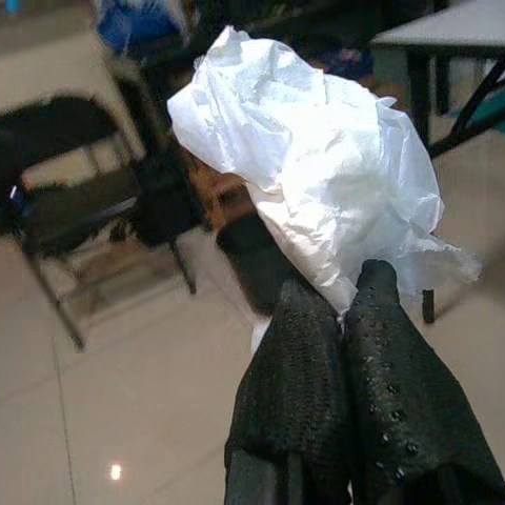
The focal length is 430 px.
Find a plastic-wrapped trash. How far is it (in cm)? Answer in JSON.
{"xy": [335, 165], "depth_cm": 8.9}
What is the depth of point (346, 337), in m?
0.071
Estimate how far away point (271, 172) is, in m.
0.095
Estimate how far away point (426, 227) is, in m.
0.104
